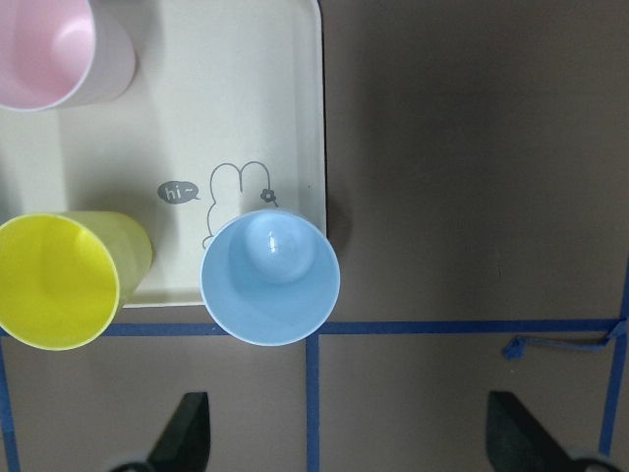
Prompt: What is the distance between the camera and the surface at (54, 136)? No need to be exact. Write numbers in words.
Response: thirty-one centimetres

Prompt: Depth of the surface at (507, 304) from the viewer? No need to be exact. Write numbers in words.
Response: thirty-four centimetres

Prompt: distance the surface at (3, 414) and the surface at (242, 200)
No need to be exact. Write numbers in words.
Response: twenty-six centimetres

Prompt: Estimate the camera's range to the surface at (242, 200). No need to be exact. Write numbers in words.
Response: thirty-two centimetres

Prompt: Nearer to camera: the surface at (442, 91), or the surface at (490, 455)?
Response: the surface at (490, 455)

Prompt: Need depth of the surface at (323, 334) from the camera. No need to be exact. Write numbers in words.
Response: thirty-five centimetres

Prompt: Quick one: depth of the surface at (3, 414)? No need to be exact. Write numbers in words.
Response: thirty-six centimetres

